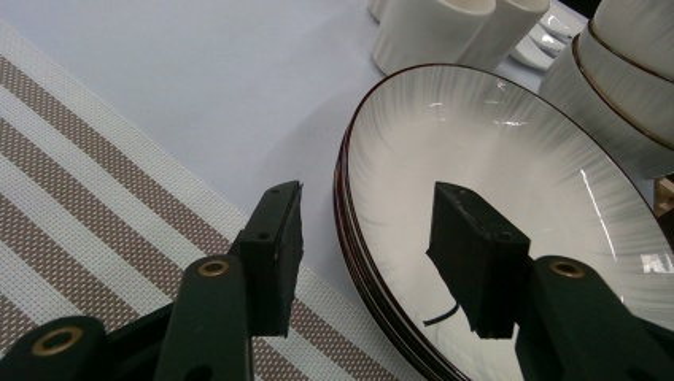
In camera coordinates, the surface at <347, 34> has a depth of 0.270 m.
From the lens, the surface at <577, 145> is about 0.212 m away.
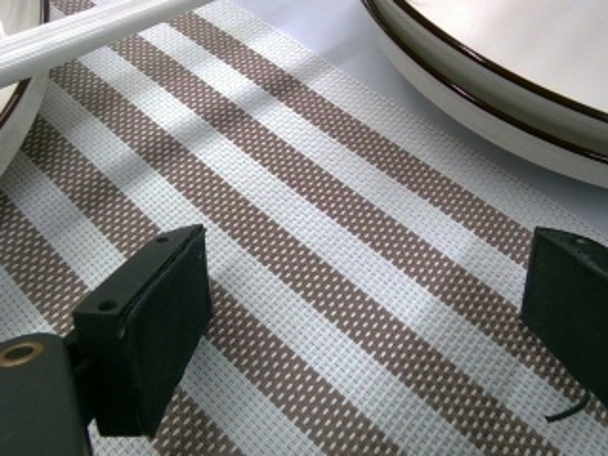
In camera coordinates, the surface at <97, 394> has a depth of 0.059 m.
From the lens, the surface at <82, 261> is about 0.110 m away.
